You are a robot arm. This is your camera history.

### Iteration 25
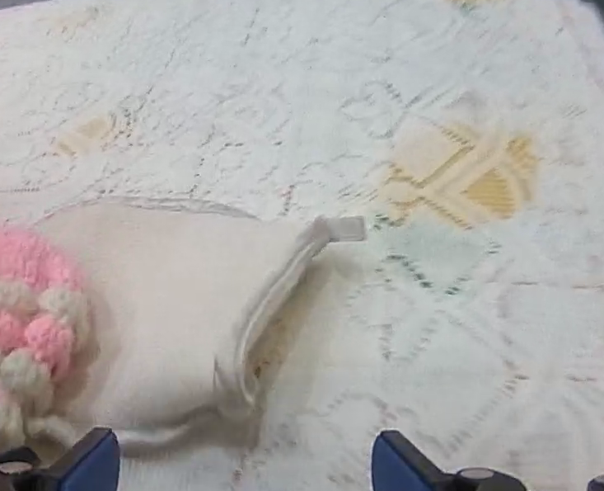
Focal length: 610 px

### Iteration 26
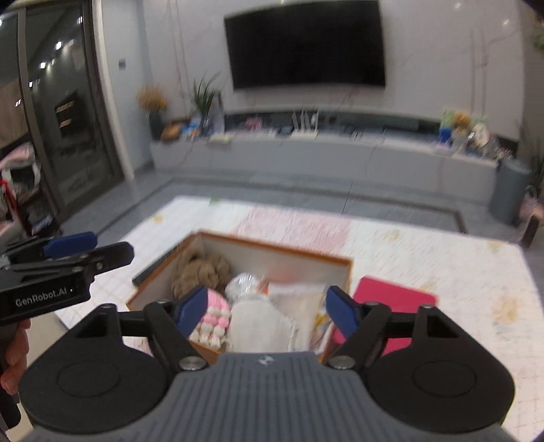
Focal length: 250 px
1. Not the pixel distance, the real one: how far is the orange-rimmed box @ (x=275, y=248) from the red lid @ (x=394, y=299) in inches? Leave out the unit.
8.3
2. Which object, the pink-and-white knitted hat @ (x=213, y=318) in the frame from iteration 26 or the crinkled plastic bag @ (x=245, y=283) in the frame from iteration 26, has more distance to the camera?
crinkled plastic bag
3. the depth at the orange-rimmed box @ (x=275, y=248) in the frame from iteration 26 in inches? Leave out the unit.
17.0
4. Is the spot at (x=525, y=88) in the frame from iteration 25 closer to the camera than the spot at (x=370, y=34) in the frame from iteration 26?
Yes
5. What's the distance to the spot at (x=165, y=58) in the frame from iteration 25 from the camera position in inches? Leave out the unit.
15.8
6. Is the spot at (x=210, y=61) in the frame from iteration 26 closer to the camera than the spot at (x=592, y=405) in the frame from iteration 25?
No
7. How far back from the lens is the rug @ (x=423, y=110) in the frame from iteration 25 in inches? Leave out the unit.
13.5
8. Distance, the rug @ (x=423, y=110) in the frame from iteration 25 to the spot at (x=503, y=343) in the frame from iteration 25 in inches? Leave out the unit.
6.2
